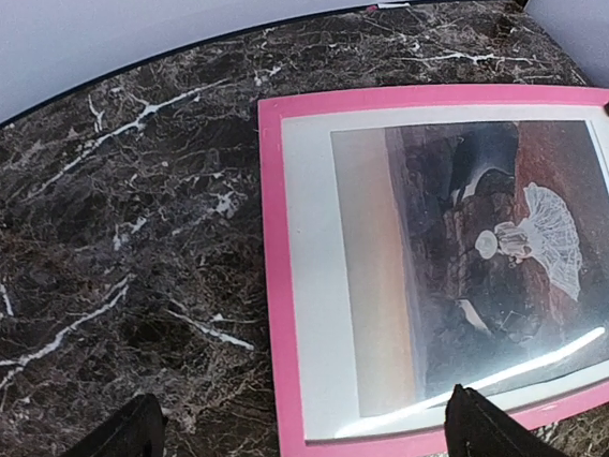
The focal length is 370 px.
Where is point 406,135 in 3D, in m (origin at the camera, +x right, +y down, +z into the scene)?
(0.098, -0.088, 0.334)

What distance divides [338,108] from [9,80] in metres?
0.430

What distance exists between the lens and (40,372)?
27.5 centimetres

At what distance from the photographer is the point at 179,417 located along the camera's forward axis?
0.279m

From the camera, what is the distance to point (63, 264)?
1.046ft

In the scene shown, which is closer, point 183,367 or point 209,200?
point 183,367

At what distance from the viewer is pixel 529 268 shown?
0.969 ft

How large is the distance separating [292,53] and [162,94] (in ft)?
0.581

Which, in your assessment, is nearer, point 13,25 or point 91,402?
point 91,402

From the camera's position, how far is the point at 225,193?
0.364 meters

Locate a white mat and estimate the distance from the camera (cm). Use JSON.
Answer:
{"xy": [307, 284], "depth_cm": 30.2}

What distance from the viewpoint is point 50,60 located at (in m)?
0.364

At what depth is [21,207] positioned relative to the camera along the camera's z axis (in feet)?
1.103

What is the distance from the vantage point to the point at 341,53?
1.501ft

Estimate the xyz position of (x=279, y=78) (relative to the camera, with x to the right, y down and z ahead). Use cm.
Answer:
(-3.1, -18.4, 42.8)

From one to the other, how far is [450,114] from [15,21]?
1.674ft

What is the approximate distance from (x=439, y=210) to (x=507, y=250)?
76mm

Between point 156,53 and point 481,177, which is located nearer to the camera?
point 481,177
